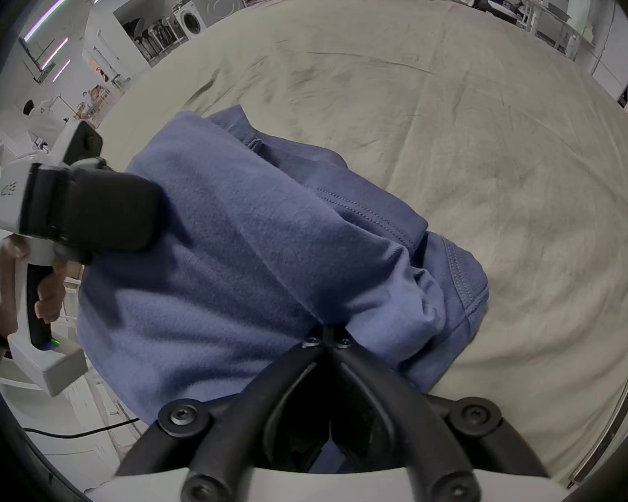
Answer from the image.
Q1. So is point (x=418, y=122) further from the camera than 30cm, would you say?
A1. No

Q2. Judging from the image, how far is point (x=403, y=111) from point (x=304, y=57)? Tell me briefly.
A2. Best guess: 14.7cm.

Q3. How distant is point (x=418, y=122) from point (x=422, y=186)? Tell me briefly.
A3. Just about 5.5cm.

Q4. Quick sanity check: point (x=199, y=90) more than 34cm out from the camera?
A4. No

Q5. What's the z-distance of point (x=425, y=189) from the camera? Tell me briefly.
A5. Roughly 10.5cm.

